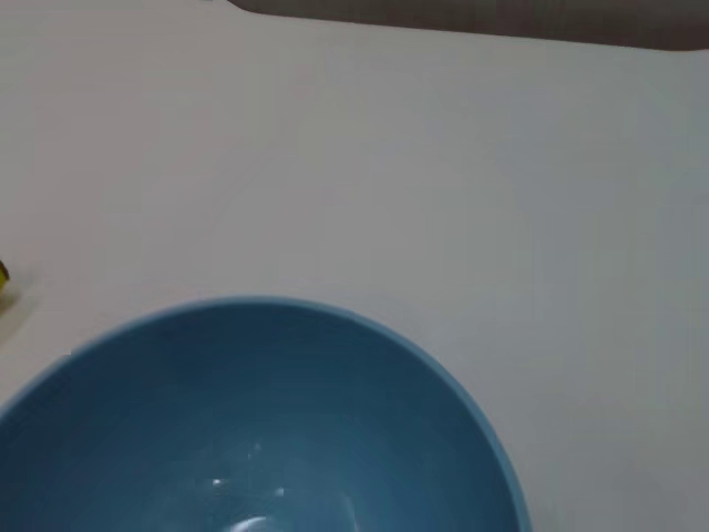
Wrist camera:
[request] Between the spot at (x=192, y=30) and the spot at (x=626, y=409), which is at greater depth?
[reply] the spot at (x=192, y=30)
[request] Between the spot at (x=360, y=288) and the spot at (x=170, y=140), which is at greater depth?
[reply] the spot at (x=170, y=140)
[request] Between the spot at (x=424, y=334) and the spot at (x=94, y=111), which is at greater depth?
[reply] the spot at (x=94, y=111)
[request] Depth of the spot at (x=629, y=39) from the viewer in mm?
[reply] around 483 millimetres
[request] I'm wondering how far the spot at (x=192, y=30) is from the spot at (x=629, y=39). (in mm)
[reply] around 323 millimetres
